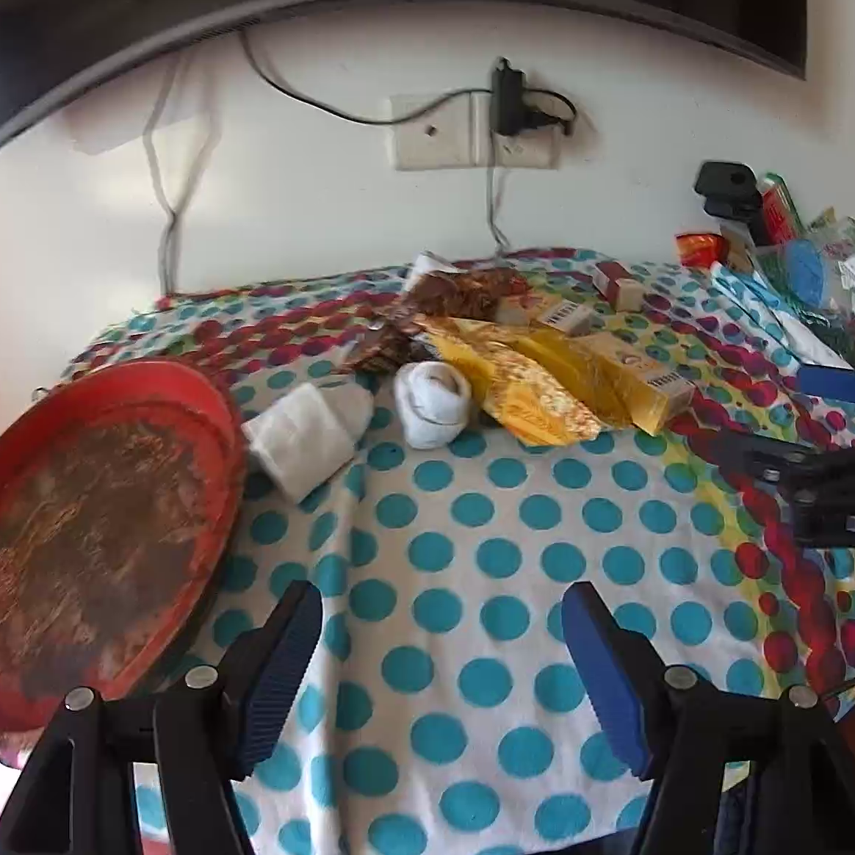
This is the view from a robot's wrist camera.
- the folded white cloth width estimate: 5 centimetres
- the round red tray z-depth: 25 centimetres
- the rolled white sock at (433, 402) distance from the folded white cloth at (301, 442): 8 centimetres
